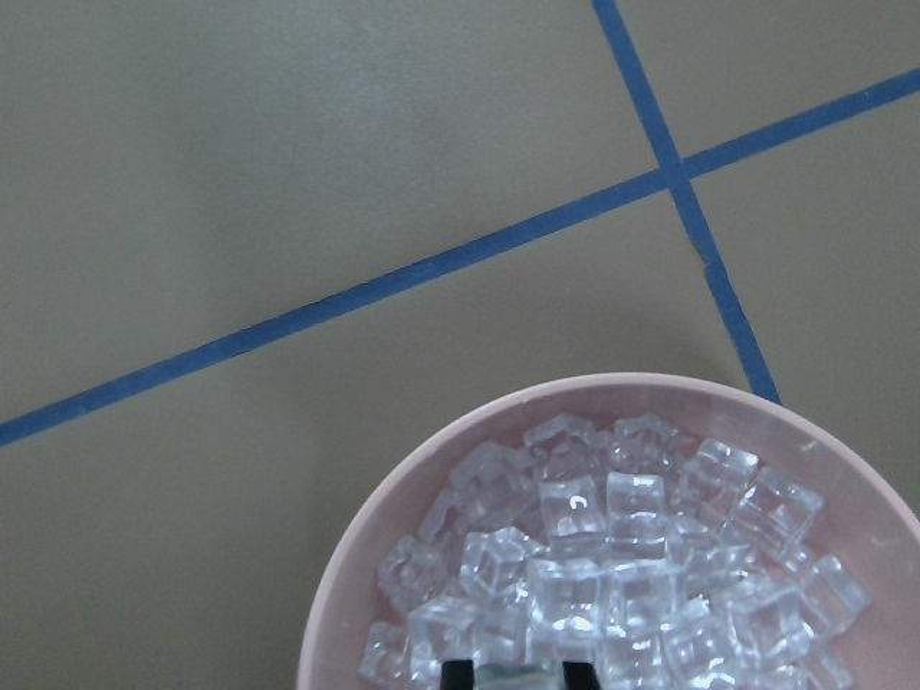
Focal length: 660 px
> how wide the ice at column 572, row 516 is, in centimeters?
2.0 centimeters
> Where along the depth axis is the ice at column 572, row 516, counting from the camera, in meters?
0.240 meters
